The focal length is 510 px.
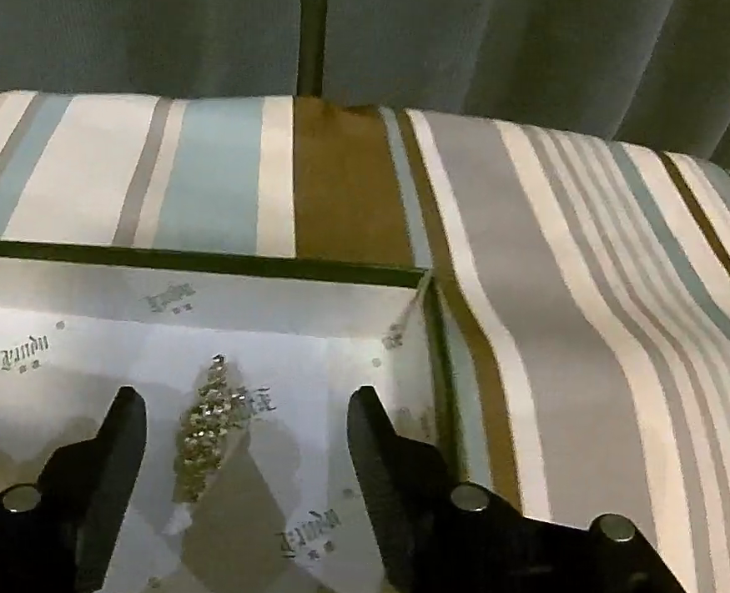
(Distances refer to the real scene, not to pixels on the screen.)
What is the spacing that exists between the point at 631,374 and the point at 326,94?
431 mm

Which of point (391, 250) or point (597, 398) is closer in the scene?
point (597, 398)

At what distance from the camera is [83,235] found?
182 millimetres

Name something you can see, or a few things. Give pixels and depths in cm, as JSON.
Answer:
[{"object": "brooch", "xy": [210, 426], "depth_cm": 14.2}]

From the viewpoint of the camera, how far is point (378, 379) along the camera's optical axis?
16.2 cm

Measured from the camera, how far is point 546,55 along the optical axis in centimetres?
53.5

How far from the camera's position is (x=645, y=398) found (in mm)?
178

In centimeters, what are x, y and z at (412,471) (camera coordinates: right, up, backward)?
(1.0, -3.2, -9.2)

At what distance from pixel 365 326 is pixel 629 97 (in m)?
0.597

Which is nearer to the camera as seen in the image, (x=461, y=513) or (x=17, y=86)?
(x=461, y=513)

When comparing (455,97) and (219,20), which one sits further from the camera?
(455,97)

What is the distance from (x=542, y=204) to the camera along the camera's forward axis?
255 mm

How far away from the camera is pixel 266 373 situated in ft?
0.511

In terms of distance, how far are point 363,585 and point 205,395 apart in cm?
7.3

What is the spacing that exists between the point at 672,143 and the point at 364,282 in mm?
730

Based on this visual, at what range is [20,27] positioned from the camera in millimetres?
367

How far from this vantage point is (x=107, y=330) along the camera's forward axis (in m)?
0.152

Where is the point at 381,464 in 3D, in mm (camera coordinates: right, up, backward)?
(4, -32, -95)
